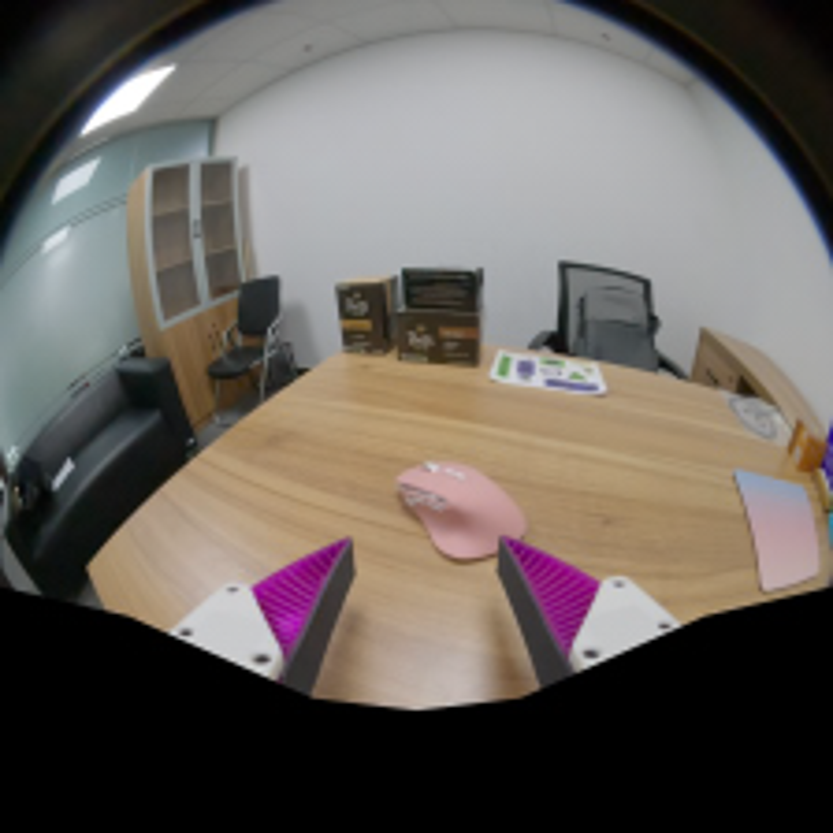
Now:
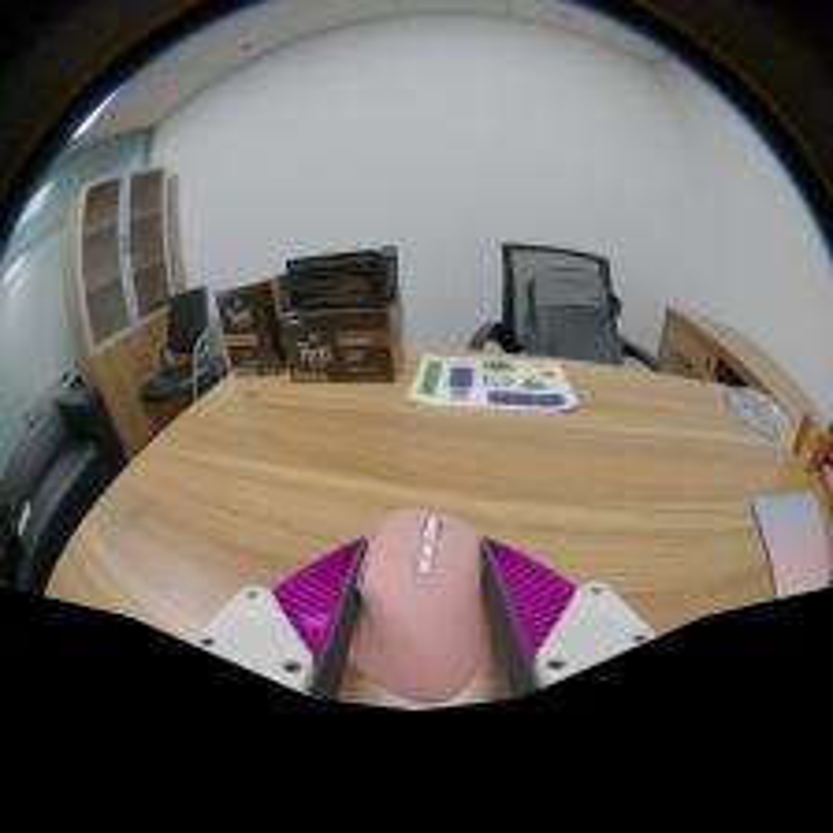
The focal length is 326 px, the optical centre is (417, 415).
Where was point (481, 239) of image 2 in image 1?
[540, 254]
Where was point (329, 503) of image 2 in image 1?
[442, 433]
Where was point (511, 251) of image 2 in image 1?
[567, 268]
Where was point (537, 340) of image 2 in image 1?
[585, 349]
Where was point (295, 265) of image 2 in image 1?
[409, 273]
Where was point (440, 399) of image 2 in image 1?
[511, 380]
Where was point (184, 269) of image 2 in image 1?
[254, 258]
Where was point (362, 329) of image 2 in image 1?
[458, 326]
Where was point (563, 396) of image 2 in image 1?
[597, 385]
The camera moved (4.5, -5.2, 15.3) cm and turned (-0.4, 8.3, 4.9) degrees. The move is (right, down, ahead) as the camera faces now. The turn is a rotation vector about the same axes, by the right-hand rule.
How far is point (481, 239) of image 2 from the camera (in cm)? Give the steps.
Match in image 1: (540, 254)
Lens distortion: too large to triangulate
Estimated depth ≈ 136.0 cm
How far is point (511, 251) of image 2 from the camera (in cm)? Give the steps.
Match in image 1: (567, 268)
Lens distortion: too large to triangulate
Estimated depth ≈ 103.3 cm
